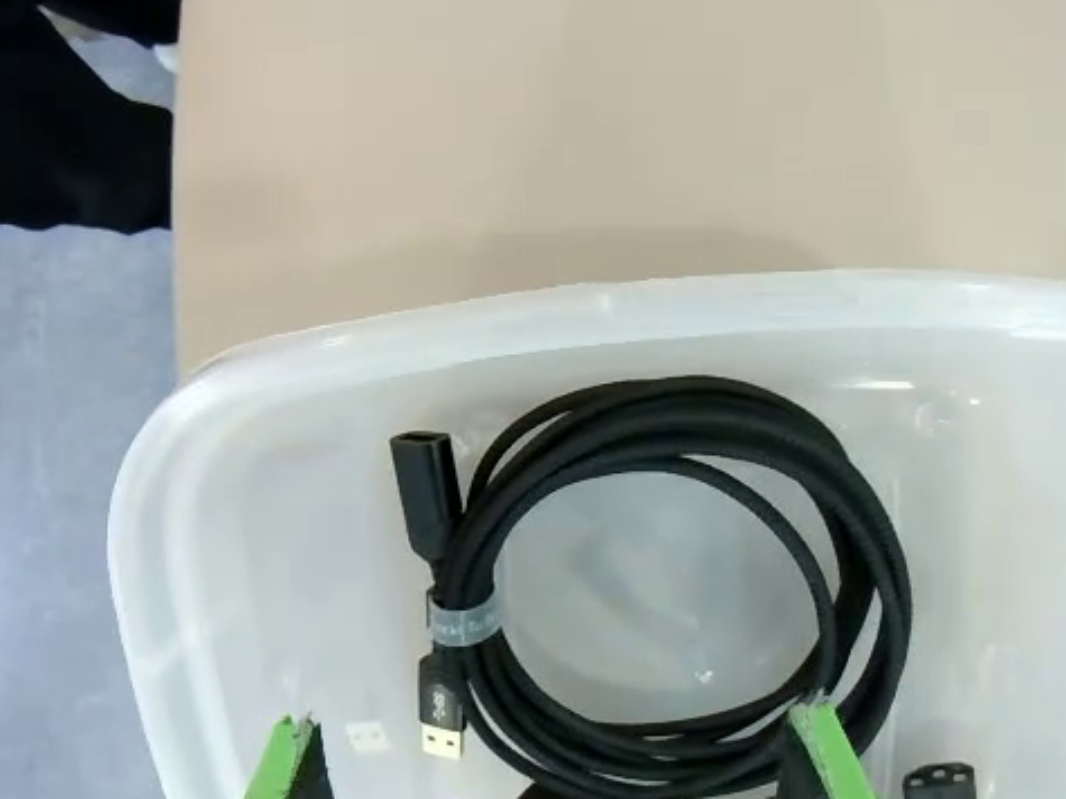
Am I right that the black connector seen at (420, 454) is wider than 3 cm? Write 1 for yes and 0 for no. 0
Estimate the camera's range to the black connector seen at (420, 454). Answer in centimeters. 20.1 cm.
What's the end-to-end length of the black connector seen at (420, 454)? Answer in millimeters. 33 mm.
